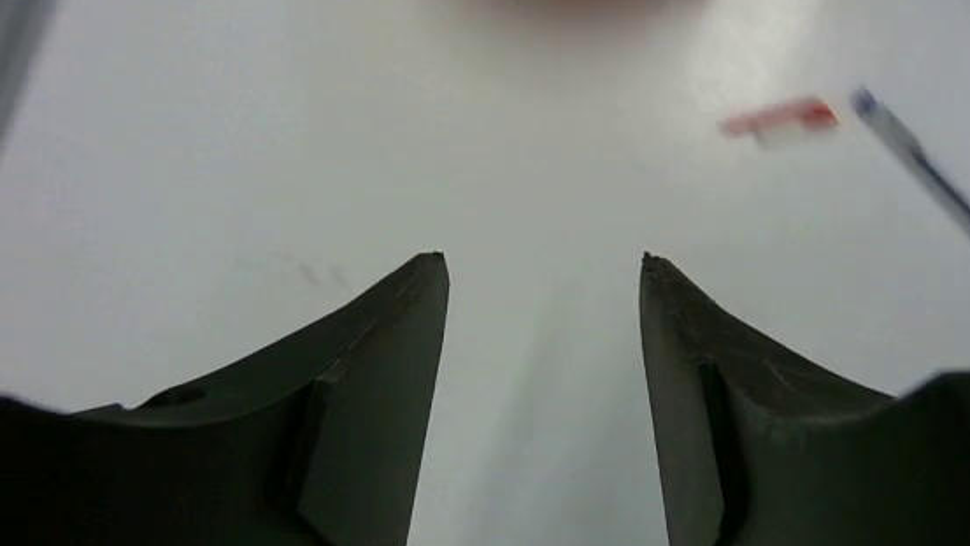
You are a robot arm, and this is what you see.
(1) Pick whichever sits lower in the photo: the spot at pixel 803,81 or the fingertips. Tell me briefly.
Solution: The fingertips are lower in the photo.
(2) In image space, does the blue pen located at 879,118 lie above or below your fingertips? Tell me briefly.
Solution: In the photo, the blue pen located at 879,118 is above the fingertips.
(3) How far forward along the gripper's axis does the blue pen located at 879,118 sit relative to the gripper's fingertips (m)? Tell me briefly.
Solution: 0.139 meters ahead.
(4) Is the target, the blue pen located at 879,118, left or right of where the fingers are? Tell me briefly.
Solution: Right, no doubt.
